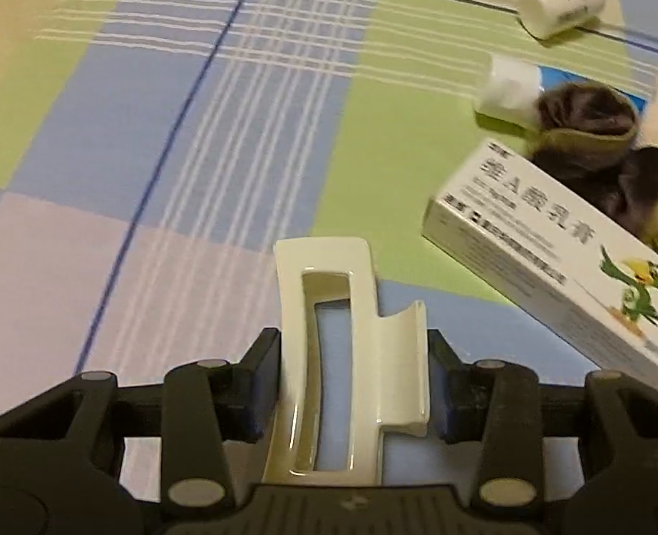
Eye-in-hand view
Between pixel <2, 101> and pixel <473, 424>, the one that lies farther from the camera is pixel <2, 101>.
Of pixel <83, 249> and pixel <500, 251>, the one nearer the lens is pixel <500, 251>.
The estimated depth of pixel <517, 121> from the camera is 21.5 cm.
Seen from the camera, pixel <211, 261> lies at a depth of 20.5 cm.
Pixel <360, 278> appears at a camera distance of 16.9 cm.
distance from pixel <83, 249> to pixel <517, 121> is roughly 19.4 cm
